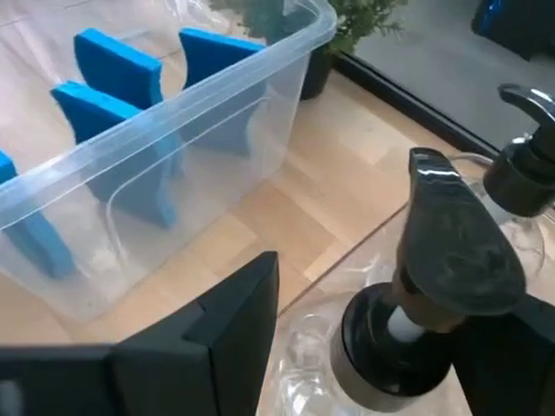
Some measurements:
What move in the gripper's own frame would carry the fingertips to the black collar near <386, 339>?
right: 0.5 cm; down: 0.7 cm; back: 2.0 cm
